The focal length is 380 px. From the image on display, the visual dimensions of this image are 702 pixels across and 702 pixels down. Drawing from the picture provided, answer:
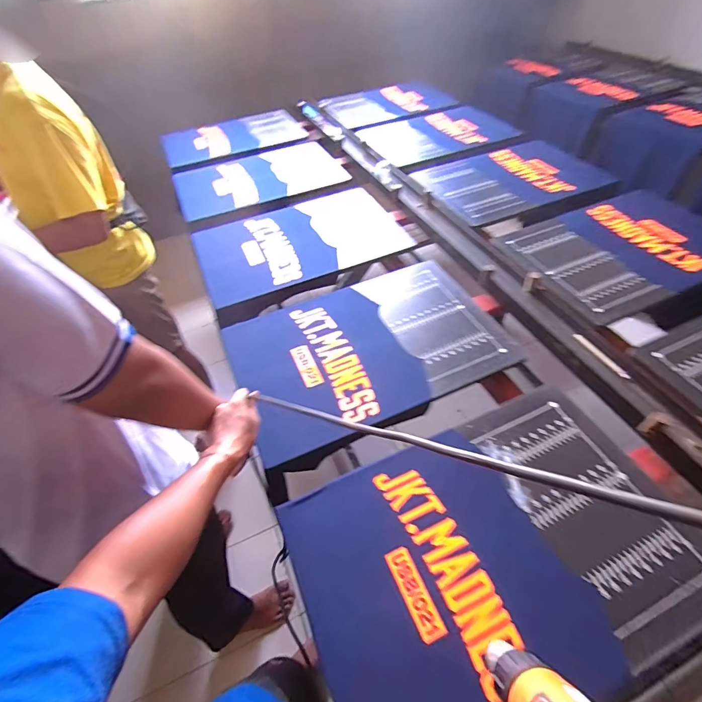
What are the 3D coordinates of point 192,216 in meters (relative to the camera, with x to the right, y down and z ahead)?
(-0.550, -0.468, 1.336)

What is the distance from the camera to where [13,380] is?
0.390m

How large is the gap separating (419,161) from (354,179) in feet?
1.014

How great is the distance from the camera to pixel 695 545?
591 mm

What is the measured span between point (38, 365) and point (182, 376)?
7.21 inches

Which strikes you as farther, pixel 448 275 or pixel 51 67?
pixel 51 67

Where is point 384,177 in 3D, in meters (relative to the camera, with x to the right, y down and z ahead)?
(0.125, -0.647, 1.432)

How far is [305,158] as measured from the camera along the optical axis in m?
1.627

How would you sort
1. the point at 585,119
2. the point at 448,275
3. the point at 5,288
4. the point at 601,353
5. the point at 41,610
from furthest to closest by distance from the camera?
the point at 585,119
the point at 448,275
the point at 601,353
the point at 5,288
the point at 41,610

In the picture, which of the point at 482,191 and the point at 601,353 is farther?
the point at 482,191

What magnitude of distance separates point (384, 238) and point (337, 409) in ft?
2.156

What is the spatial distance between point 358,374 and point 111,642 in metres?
0.610

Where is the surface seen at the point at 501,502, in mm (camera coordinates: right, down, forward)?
(251, 253, 636)

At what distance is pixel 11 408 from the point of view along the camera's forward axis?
1.399 ft

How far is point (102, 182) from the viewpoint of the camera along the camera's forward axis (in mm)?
1062

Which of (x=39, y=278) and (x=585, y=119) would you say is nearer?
(x=39, y=278)

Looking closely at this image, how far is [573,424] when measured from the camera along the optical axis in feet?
2.378

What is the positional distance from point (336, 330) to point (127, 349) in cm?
55.8

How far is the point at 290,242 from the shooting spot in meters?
1.213

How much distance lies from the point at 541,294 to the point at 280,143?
4.553 feet

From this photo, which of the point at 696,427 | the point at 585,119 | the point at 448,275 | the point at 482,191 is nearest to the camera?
the point at 696,427

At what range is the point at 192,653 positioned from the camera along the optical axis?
125.3cm

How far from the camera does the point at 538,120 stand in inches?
82.80
